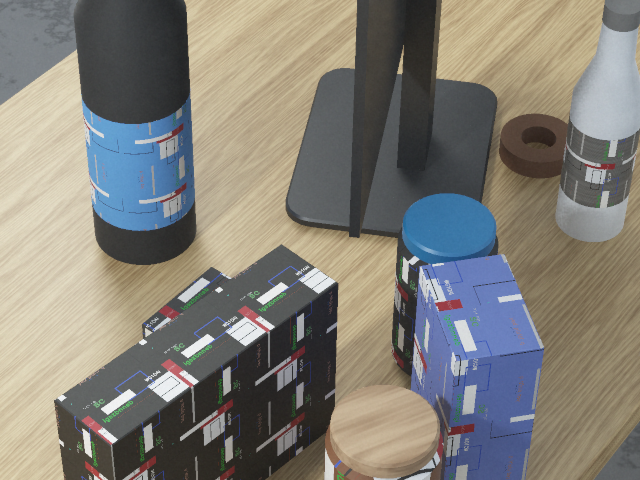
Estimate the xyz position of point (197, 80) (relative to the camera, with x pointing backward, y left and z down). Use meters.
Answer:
(-1.712, 0.117, -0.152)

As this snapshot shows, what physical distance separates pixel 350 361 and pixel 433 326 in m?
0.174

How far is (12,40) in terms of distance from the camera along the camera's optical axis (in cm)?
297.7

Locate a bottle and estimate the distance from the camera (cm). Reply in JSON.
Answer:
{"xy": [603, 132], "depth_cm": 147.2}

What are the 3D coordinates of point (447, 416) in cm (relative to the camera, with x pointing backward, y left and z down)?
(-128.4, -9.1, 12.6)

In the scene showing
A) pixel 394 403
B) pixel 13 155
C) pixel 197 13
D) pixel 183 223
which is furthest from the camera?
pixel 197 13

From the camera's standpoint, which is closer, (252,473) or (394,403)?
(394,403)

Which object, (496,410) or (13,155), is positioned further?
(13,155)

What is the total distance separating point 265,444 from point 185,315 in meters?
0.131

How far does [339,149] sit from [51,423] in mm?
393

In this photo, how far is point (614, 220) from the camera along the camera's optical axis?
5.067 feet

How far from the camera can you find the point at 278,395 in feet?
4.290

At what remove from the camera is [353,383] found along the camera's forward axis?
4.695ft

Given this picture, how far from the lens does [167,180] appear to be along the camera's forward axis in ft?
4.827

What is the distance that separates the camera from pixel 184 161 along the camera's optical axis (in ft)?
4.844

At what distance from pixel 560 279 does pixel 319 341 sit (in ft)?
0.966

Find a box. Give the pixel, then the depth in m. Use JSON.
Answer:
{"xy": [213, 384], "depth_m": 1.232}

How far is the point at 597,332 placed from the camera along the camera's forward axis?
1.476 metres

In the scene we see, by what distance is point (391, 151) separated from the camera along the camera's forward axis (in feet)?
5.330
